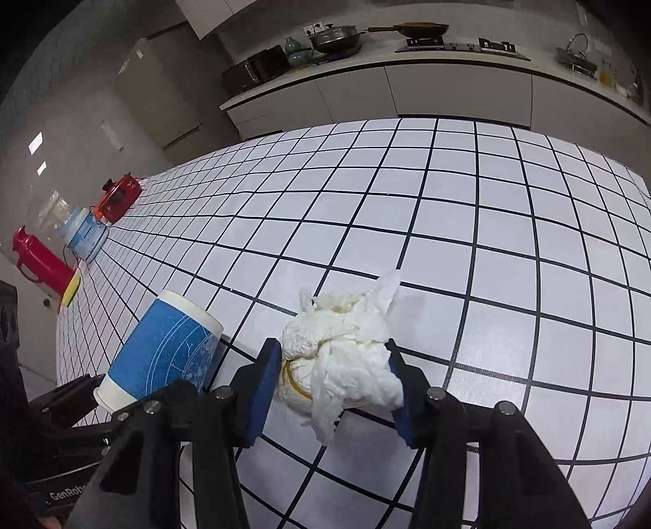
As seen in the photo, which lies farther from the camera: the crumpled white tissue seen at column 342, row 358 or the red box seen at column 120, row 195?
the red box
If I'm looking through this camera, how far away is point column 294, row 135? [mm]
315 millimetres
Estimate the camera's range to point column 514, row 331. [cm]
10.4 centimetres
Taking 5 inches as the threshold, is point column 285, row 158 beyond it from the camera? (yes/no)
yes
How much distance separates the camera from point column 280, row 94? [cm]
135.4 centimetres
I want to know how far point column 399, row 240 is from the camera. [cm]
15.9 centimetres
